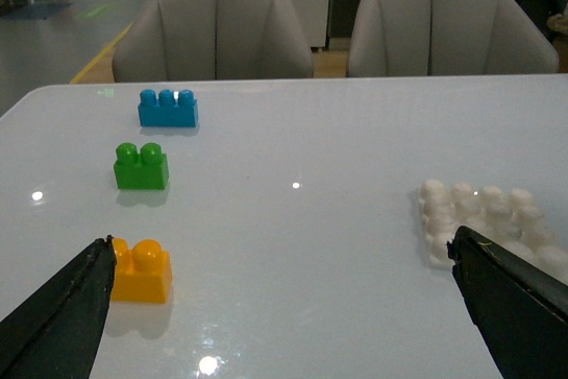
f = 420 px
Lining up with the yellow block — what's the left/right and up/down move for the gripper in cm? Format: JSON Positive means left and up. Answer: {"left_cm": 9.2, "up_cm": -21.7}
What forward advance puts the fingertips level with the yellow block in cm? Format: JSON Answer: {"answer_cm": 19.0}
